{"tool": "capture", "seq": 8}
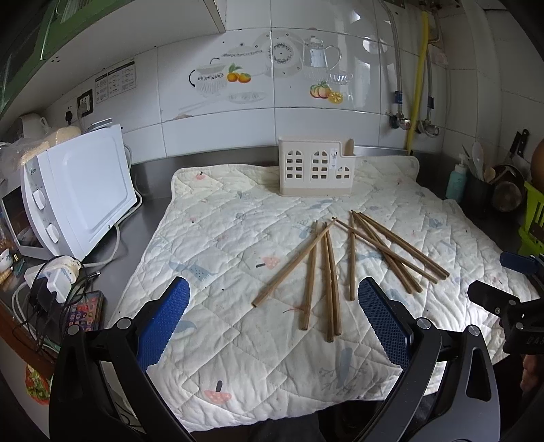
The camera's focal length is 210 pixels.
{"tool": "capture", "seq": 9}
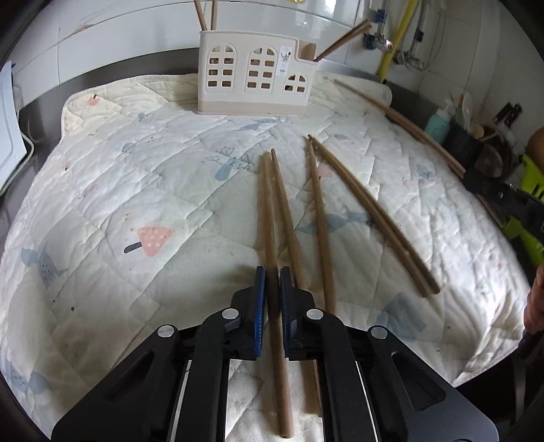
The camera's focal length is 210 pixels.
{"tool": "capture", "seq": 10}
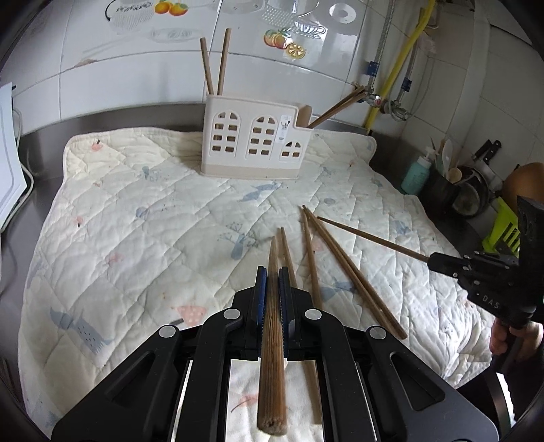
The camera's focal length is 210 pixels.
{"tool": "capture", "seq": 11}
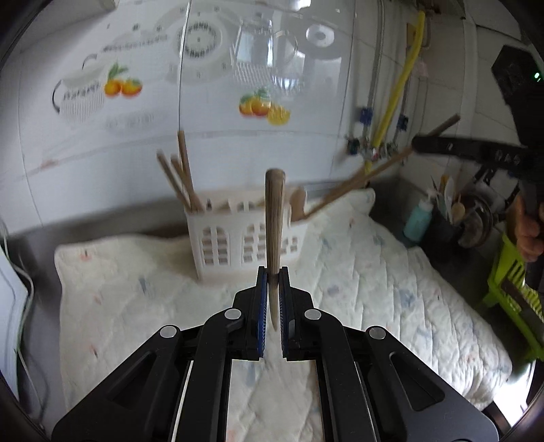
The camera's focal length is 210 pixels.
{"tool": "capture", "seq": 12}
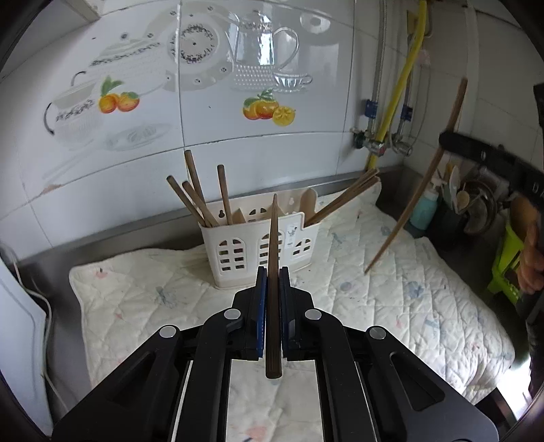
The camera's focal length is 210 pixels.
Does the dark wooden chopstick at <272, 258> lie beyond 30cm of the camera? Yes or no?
no
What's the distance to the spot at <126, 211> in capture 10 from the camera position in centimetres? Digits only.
23.9
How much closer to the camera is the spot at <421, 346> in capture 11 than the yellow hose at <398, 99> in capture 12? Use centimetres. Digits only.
13.1
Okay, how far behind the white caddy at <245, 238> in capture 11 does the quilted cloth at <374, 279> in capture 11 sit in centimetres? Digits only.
7.4
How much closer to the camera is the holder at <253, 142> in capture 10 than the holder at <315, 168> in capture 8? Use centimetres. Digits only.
15.5
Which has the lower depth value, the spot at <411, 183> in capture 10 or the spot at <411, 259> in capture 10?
spot at <411, 259> in capture 10
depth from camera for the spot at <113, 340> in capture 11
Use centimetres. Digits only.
20.1
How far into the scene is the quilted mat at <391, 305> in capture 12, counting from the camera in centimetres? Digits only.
32.2
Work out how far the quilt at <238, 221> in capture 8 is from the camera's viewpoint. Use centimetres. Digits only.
42.5
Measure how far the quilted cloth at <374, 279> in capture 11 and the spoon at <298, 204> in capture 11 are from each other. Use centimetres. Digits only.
21.8
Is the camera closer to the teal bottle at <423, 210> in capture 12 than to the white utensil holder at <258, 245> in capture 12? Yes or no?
no
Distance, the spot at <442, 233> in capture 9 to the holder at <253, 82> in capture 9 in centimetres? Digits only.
33.3
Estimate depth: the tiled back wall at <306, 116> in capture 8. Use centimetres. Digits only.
53.4
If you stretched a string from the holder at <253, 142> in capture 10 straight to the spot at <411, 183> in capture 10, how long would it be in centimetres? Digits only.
48.6
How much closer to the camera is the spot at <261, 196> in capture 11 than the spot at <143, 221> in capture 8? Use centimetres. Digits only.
11.8
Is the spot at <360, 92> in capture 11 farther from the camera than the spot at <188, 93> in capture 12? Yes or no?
yes
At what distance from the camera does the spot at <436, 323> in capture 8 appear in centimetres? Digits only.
18.2
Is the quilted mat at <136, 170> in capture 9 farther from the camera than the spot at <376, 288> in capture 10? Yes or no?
no
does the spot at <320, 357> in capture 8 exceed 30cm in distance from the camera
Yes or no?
no
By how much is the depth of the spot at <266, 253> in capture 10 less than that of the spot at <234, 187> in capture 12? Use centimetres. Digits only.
13.3
